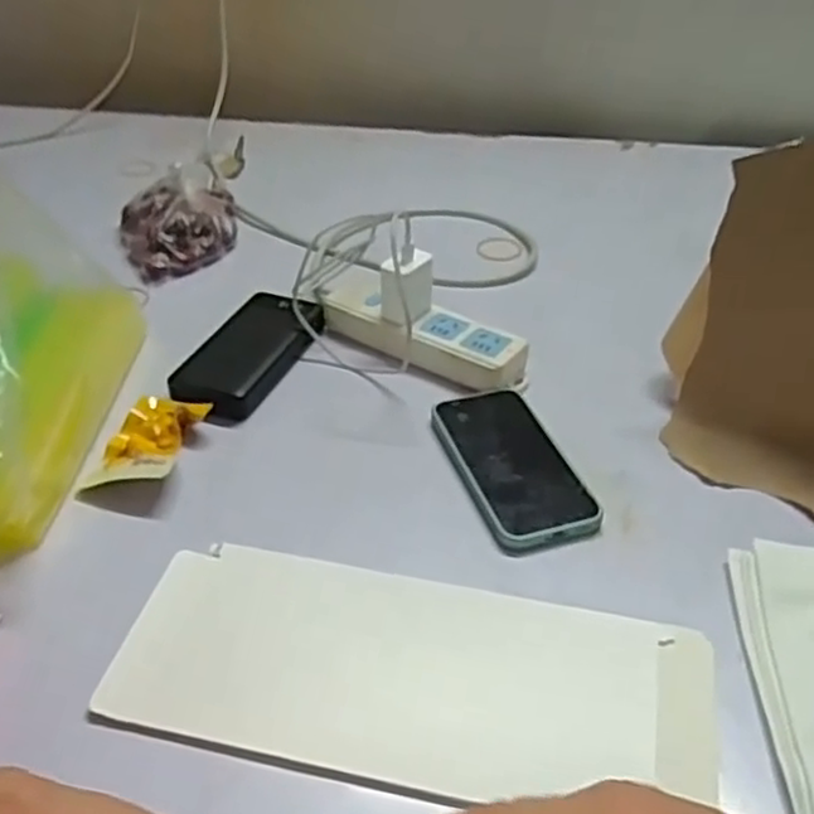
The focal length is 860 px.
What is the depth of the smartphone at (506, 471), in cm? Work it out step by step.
Edge pixels: (476, 395), (561, 544)
Real size across the view ≈ 12.8 cm
Size in pixels = sqrt((561 - 476)^2 + (544 - 395)^2) = 172 px
Distance = focal length * real size / size in pixels = 860 * 12.8 / 172 = 64.0 cm
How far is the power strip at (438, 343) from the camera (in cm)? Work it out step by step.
Edge pixels: (323, 299), (525, 374)
Real size across the view ≈ 19.0 cm
Size in pixels = sqrt((525 - 323)^2 + (374 - 299)^2) = 215 px
Distance = focal length * real size / size in pixels = 860 * 19.0 / 215 = 76.0 cm
